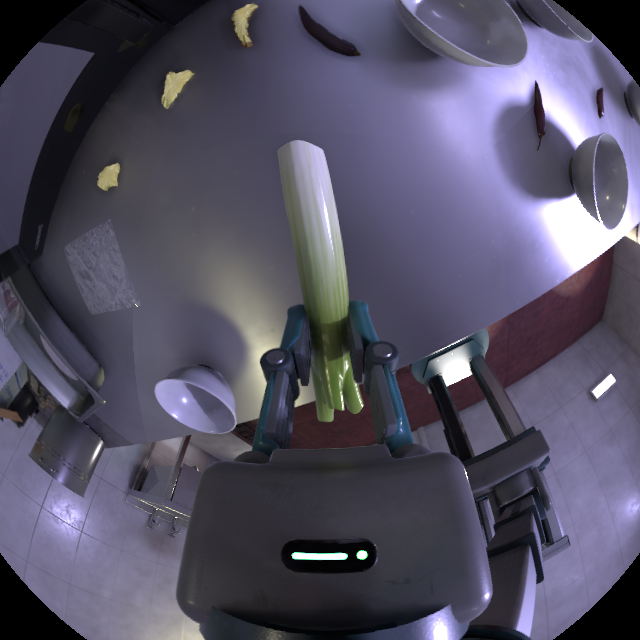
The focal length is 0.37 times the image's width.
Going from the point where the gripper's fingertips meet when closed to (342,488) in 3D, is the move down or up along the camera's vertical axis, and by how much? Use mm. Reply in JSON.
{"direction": "down", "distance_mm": 30}

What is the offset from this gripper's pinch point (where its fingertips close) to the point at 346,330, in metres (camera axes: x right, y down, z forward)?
(0.010, -0.002, -0.003)

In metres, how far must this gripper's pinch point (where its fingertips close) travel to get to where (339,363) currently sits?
0.020

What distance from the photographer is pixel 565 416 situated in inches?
40.41

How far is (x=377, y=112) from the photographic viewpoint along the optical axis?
13.4 centimetres

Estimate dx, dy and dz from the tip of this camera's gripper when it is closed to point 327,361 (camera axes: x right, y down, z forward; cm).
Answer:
(-0.1, 1.6, 0.1)

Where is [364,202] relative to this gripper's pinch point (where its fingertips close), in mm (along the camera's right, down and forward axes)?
(31, -104, 42)

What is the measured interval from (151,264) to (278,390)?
0.219m

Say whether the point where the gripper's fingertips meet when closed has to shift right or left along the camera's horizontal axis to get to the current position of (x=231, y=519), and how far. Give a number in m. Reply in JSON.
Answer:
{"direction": "left", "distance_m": 0.025}

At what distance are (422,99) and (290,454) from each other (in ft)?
0.799

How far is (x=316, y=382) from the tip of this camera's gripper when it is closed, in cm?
4.5

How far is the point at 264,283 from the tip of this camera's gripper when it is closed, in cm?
11.1

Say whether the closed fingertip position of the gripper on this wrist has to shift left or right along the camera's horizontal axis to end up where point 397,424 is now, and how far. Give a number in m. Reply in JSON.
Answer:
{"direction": "right", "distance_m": 0.021}

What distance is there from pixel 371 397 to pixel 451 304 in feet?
0.604

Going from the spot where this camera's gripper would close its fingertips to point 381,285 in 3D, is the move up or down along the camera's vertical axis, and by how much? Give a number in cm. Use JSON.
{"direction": "up", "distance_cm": 4.0}

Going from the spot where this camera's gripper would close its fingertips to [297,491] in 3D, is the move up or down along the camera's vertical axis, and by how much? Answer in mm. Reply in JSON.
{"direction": "down", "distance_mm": 31}

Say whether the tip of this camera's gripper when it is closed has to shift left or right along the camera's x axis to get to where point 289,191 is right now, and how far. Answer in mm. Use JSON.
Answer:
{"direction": "left", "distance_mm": 19}

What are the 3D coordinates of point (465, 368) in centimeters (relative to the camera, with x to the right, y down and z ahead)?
(74.7, 24.9, 105.2)

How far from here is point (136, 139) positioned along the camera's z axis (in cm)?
13.1

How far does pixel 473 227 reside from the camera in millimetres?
182
